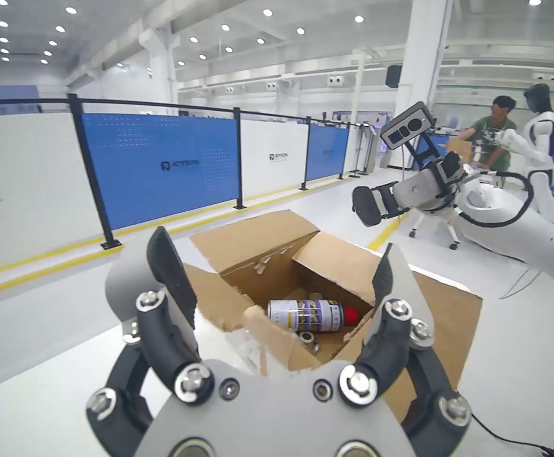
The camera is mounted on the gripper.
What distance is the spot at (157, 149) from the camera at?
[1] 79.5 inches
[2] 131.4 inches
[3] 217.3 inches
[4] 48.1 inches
[1]
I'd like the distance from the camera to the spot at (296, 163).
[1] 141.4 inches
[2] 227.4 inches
[1]
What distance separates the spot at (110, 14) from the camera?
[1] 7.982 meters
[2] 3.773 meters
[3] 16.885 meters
[2]
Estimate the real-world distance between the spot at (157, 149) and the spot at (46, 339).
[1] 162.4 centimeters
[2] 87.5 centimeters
[1]
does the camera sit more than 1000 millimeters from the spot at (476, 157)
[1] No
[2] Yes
[2]
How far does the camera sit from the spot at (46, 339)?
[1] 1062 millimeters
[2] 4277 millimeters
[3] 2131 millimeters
[1]
